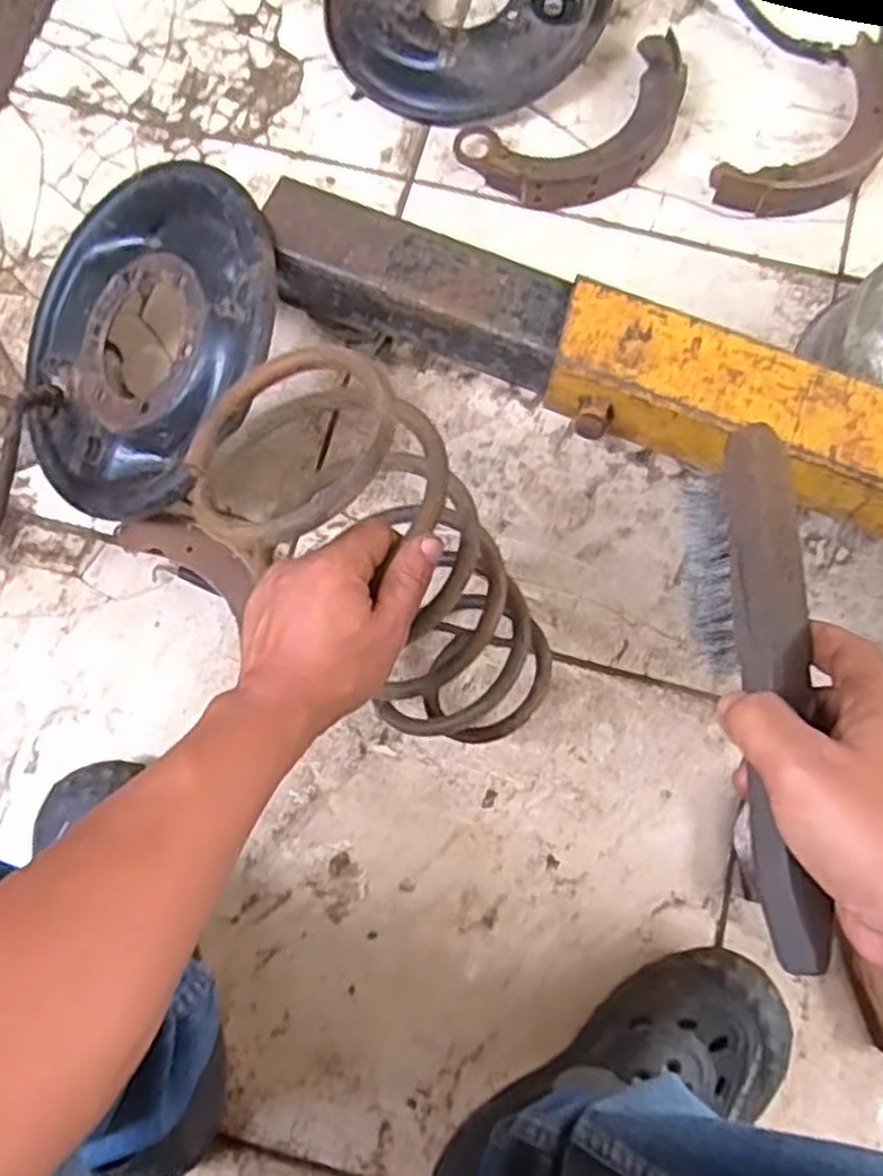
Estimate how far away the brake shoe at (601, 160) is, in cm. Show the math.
Edge pixels: (461, 163), (681, 52)
Real size parallel to the image plane ≈ 23.2 cm
Apparent size = √((681 - 461)² + (163 - 52)²) = 246 px
Focal length ≈ 850 px
Distance from the camera = focal length · real size / apparent size = 850 · 23.2 / 246 = 80.2 cm
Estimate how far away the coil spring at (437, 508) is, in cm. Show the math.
Edge pixels: (231, 387), (540, 706)
Real size parallel to the image plane ≈ 27.4 cm
Apparent size = √((540 - 231)² + (706 - 387)²) = 444 px
Distance from the camera = focal length · real size / apparent size = 850 · 27.4 / 444 = 52.5 cm
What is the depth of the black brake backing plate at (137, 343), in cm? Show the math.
Edge pixels: (237, 181), (54, 491)
Real size parallel to the image plane ≈ 28.1 cm
Apparent size = √((237 - 54)² + (491 - 181)²) = 360 px
Distance from the camera = focal length · real size / apparent size = 850 · 28.1 / 360 = 66.3 cm
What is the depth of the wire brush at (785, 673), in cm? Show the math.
Edge pixels: (747, 425), (803, 976)
Real size parallel to the image plane ≈ 23.4 cm
Apparent size = √((803 - 747)² + (976 - 425)²) = 554 px
Distance from the camera = focal length · real size / apparent size = 850 · 23.4 / 554 = 35.9 cm
